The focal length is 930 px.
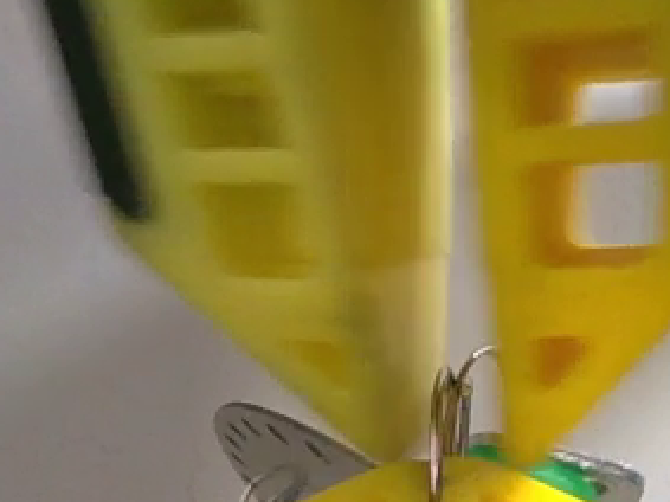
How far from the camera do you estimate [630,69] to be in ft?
0.25

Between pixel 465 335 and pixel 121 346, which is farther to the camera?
pixel 121 346

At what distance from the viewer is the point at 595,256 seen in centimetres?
7.9

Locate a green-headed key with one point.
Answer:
(574,479)

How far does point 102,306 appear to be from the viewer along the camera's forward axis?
379 millimetres

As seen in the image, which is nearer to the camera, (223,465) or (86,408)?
(223,465)

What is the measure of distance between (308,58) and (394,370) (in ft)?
0.11

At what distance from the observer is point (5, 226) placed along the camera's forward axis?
1.424 ft

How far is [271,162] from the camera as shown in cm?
8.4

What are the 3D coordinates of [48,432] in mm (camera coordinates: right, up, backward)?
(-100, -63, -347)

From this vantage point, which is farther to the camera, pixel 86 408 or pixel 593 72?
pixel 86 408

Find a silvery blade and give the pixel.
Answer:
(285, 443)

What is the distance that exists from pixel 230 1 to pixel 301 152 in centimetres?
1.5

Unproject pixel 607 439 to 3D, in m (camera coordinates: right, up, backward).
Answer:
(0.081, -0.055, -0.274)

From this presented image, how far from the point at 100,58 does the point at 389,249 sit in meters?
0.03

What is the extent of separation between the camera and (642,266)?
0.08 m

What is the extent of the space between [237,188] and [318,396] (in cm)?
2.2

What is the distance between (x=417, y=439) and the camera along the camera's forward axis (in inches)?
3.92

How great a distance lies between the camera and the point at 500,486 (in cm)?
8.5
